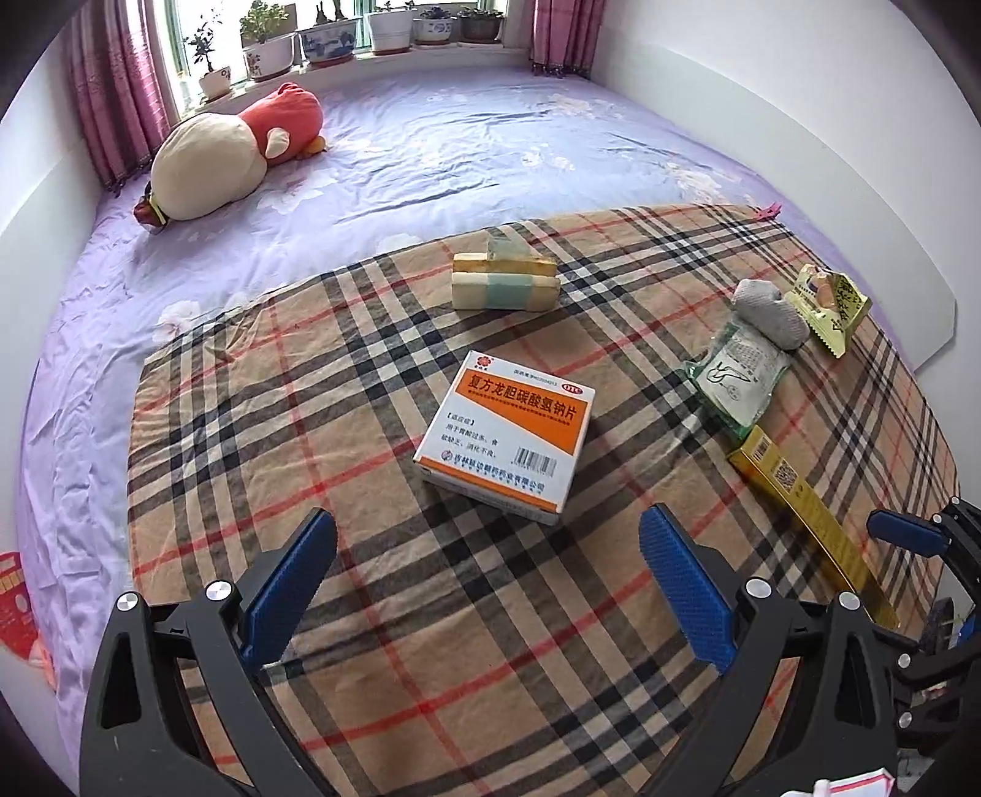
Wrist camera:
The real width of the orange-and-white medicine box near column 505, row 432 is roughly 2 inches.
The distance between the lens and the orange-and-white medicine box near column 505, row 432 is 5 inches.
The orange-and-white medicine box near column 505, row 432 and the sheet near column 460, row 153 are 35 inches apart.
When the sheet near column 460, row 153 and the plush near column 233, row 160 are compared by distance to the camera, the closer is the plush.
